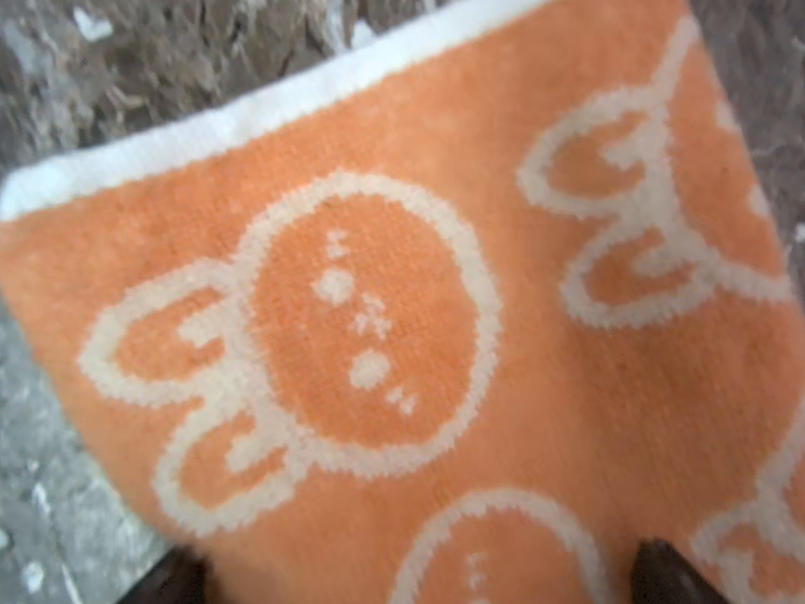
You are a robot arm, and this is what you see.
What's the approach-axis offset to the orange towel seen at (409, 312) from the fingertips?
Roughly 0.6 inches ahead of the tips.
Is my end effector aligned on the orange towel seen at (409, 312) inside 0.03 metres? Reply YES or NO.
NO
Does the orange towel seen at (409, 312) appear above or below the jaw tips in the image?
In the image, the orange towel seen at (409, 312) is above the jaw tips.
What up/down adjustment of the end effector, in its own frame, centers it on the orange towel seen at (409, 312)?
It's 1.7 inches up.
